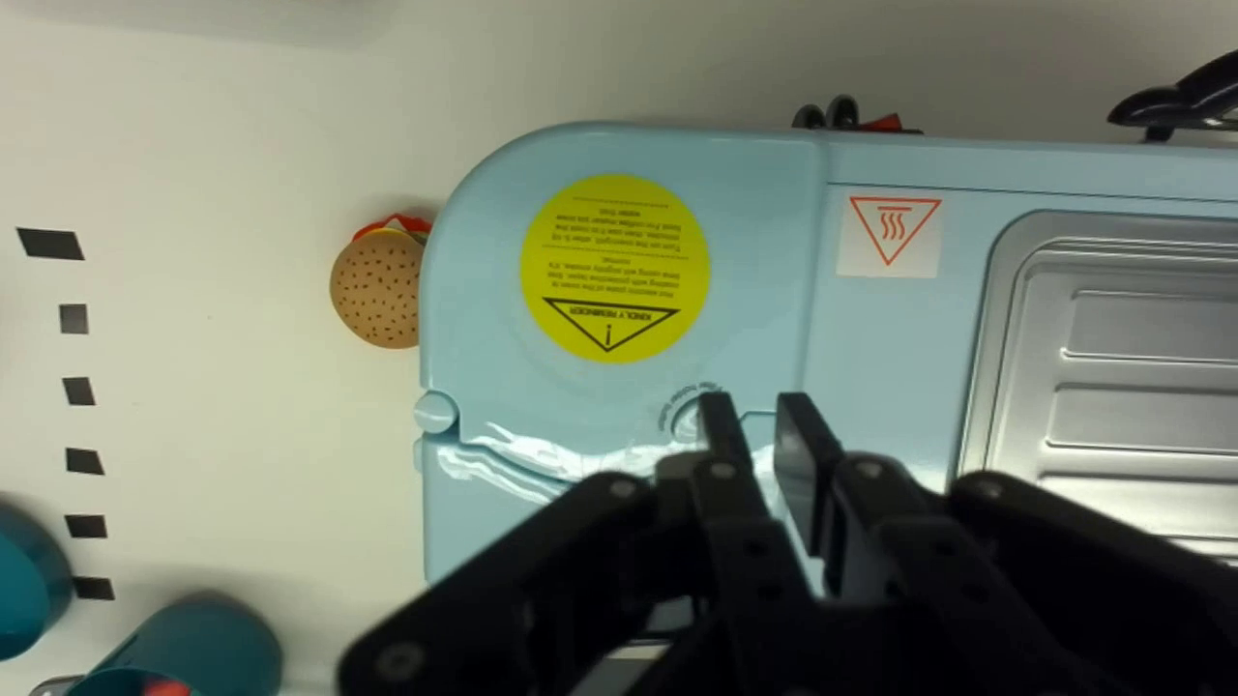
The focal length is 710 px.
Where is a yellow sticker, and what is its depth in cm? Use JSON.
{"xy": [616, 254], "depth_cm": 24.0}
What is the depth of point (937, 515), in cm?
11.1
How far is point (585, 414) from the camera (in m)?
0.253
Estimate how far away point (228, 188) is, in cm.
44.0
